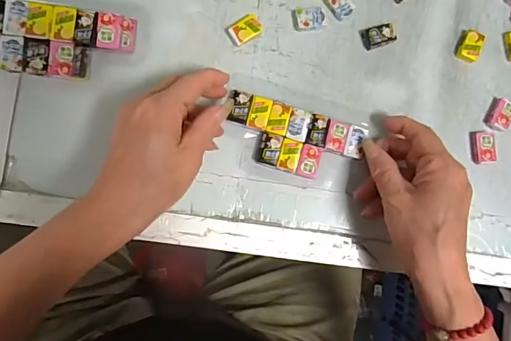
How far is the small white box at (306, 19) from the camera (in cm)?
35.9
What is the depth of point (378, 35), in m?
0.359
